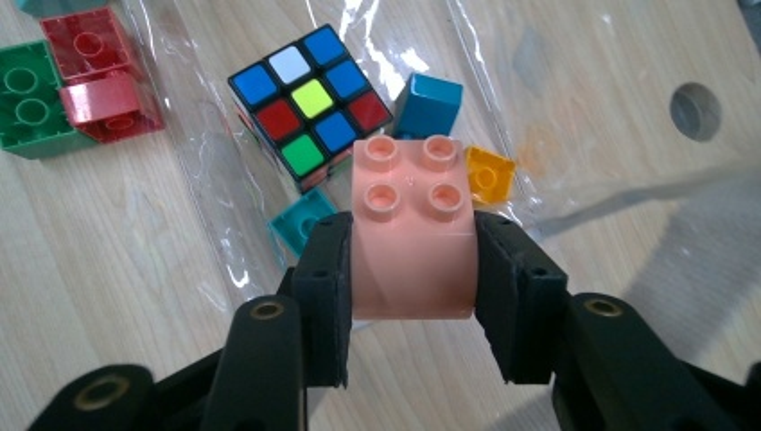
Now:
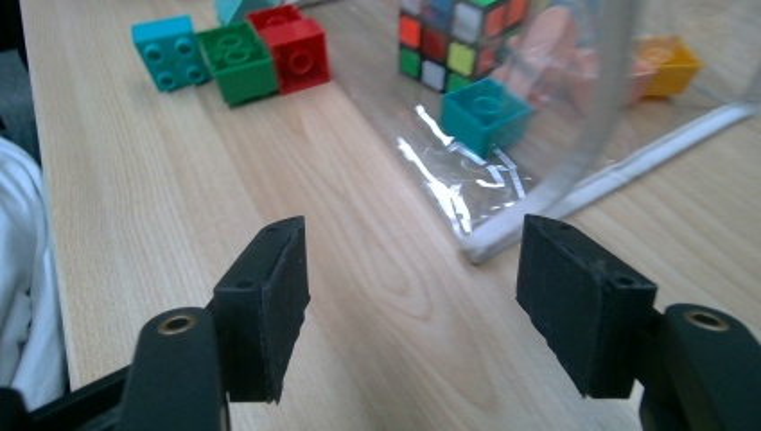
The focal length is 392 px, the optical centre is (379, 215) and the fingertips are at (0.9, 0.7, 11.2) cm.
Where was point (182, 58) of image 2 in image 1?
out of view
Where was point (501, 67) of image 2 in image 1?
[331, 182]
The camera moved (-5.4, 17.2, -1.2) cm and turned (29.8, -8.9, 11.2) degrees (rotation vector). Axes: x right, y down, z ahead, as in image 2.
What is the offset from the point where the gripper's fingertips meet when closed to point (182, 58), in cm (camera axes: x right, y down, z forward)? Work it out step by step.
Match in image 1: out of view, so can't triangulate
Depth by eye ≈ 21.9 cm
Right of the camera ≈ -11.2 cm
Down from the camera ≈ -8.9 cm
From the fingertips = (right, down, depth) - fingertips = (-11.2, -8.9, 21.9) - (0.9, 0.7, 11.2) = (-12.1, -9.6, 10.7) cm
Is that point where the fingertips would close? no
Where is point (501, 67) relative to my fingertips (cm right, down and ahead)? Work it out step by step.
Match in image 1: (331, 182)
Lens distortion: small
With the camera's turn undone = (331, 182) rotated by (-29.8, 8.9, -11.2) degrees = (407, 401)
Shift in y = 401 - 67 = 334 px
Pixels from centre = 401 - 215 = 186 px
Depth = (focal length × move down - pixels from centre × move ahead) / shift = (392 × 17.2 - 186 × (-1.2)) / 334 = (6742.4 - (-223.2)) / 334 = 6965.6 / 334 = 20.9 cm
Right of the camera = (x - centre x) × depth / focal length = (501 - 379) × 20.9 / 392 = 6.5 cm
Down from the camera = (y - centre y) × depth / focal length = (67 - 215) × 20.9 / 392 = -7.9 cm
From the fingertips = (right, down, depth) - fingertips = (6.5, -7.9, 20.9) - (0.9, 0.7, 11.2) = (5.6, -8.6, 9.7) cm
Is that point where the fingertips would close? no
